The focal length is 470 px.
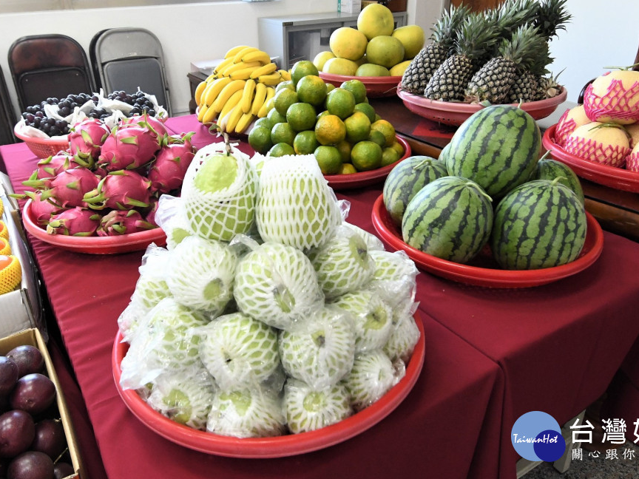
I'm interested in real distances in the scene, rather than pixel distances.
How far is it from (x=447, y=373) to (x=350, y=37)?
1513mm

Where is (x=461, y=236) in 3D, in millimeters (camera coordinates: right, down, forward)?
(254, -6, 854)

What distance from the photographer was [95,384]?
0.69 metres

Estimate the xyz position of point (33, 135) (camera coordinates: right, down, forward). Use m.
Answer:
(-0.99, -0.36, 1.55)

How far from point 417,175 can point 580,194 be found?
0.33 metres

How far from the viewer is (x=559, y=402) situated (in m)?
0.90

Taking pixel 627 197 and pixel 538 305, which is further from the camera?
pixel 627 197

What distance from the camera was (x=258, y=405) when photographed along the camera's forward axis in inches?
21.6

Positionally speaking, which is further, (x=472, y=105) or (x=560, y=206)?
(x=472, y=105)

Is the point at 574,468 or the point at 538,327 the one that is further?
the point at 574,468

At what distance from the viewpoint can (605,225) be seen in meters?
1.10

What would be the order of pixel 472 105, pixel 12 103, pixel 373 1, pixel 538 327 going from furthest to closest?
pixel 373 1, pixel 12 103, pixel 472 105, pixel 538 327

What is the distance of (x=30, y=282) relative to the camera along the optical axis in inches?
43.2

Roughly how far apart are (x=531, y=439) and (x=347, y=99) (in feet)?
2.83

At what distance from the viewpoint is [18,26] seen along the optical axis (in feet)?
10.0

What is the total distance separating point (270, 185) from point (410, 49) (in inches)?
60.1

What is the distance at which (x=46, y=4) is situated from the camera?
3.26 metres

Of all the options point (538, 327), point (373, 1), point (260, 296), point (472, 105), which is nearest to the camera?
point (260, 296)

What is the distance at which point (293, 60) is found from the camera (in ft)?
12.0

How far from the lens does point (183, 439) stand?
0.54 m

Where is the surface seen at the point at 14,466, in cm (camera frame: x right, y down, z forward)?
(-48, 36, 70)

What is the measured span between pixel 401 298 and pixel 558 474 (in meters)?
1.11

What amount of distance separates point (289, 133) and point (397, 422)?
86 centimetres
